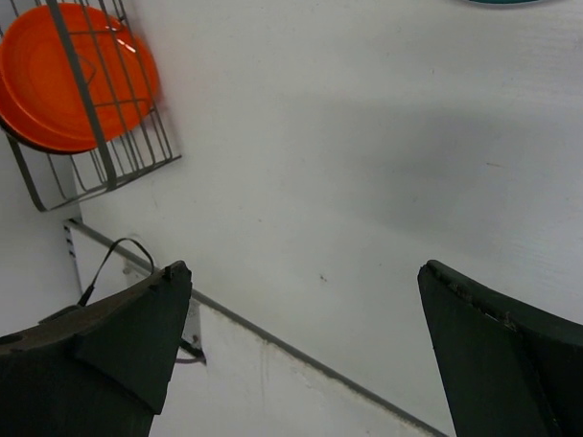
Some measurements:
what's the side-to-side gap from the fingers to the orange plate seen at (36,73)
left by 28.7 cm
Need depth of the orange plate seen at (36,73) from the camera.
approximately 40.0 cm
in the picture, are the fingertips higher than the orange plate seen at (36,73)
no
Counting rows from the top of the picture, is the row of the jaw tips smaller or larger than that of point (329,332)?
smaller
